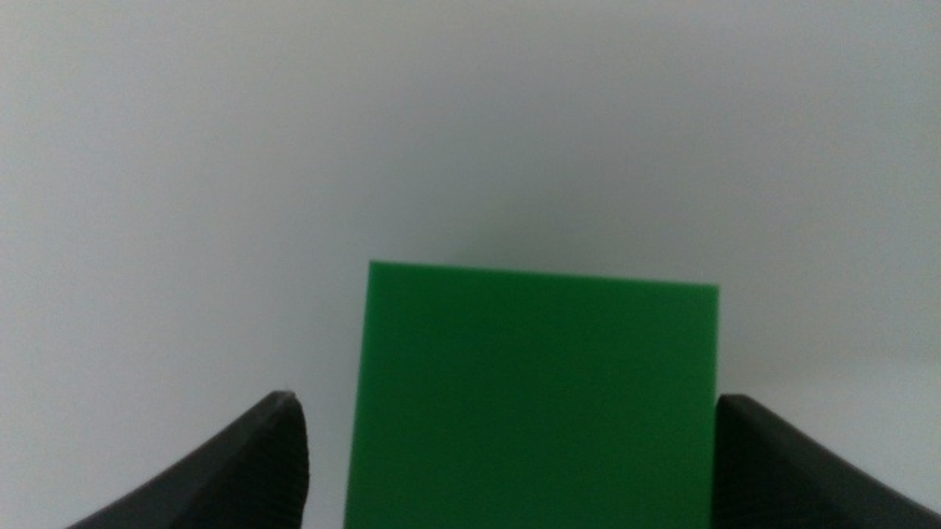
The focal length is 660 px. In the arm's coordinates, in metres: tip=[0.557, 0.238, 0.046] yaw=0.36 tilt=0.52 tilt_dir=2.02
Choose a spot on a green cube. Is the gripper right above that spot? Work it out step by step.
Green cube: pixel (538, 397)
Where the gripper would land: (507, 440)
Error right in the image ≈ 0.004 m
Error up in the image ≈ 0.008 m
Image right, in the arm's axes = (cos(yaw), sin(yaw)) = (cos(0.36), sin(0.36)) = (0.936, 0.352)
Image up, in the arm's axes = (-sin(yaw), cos(yaw)) = (-0.352, 0.936)
Move = error right × image right + error up × image up = 0.004 × (0.936, 0.352) + 0.008 × (-0.352, 0.936) = (0.001, 0.009) m
New position = tip + move = (0.557, 0.238) + (0.001, 0.009) = (0.558, 0.247) m
Distance to move = √(0.001² + 0.009²) = 0.009 m
Lined up (within 0.02 m)? 0.009 < 0.02, so yes
